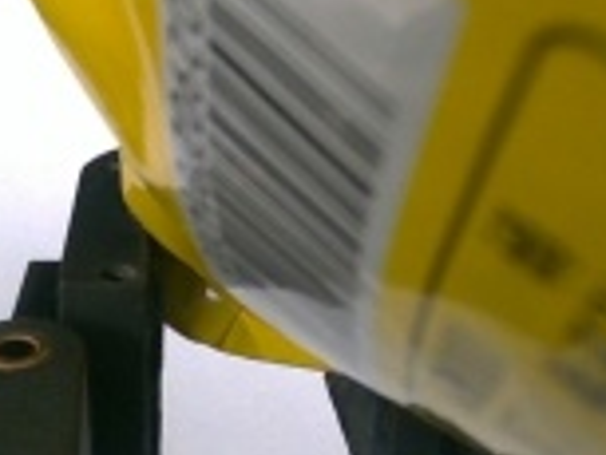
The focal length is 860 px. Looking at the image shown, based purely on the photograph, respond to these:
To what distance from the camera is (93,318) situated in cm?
8.3

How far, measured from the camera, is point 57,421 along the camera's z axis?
2.62 inches

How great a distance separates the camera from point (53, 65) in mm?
343

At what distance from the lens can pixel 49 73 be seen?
34.1 centimetres

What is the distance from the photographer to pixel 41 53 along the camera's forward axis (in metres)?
0.350

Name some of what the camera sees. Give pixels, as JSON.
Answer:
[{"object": "barcode label", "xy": [283, 132]}]

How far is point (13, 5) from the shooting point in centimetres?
37.6

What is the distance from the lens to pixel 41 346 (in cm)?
7.5

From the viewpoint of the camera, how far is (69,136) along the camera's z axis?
31.5 centimetres
